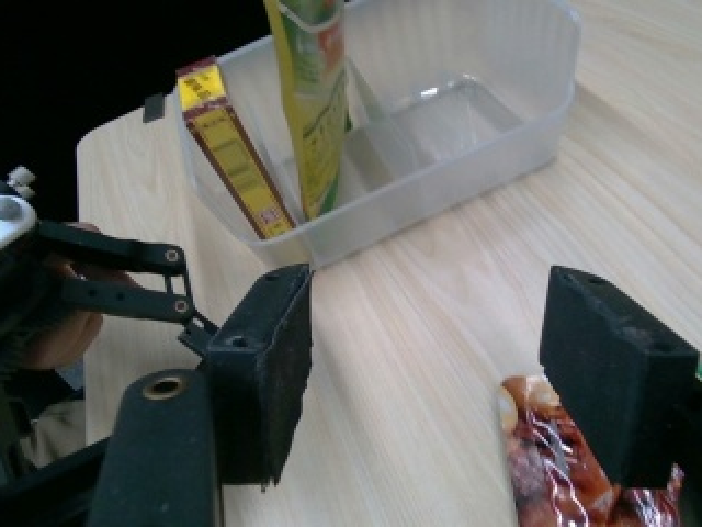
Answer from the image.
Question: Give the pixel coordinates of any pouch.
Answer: x=314, y=99

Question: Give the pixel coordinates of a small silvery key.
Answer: no small silvery key in view

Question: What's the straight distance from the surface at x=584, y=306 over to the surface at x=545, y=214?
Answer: roughly 23.2 centimeters

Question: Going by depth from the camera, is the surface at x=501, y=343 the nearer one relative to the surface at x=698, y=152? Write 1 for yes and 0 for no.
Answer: 1

